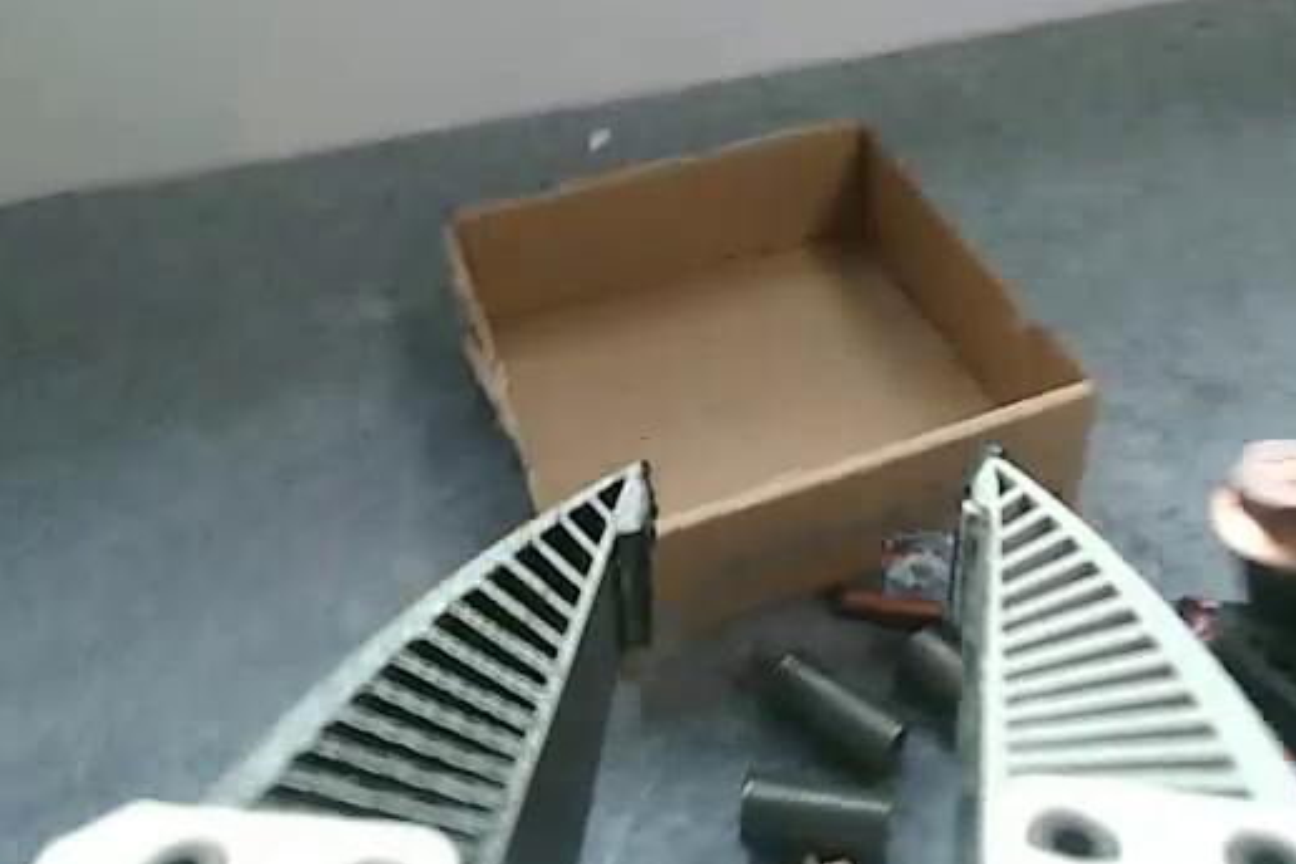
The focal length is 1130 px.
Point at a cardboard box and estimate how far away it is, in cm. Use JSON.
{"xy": [757, 320], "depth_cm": 40.6}
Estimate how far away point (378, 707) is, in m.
0.092
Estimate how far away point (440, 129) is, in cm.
51.3
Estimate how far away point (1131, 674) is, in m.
0.091
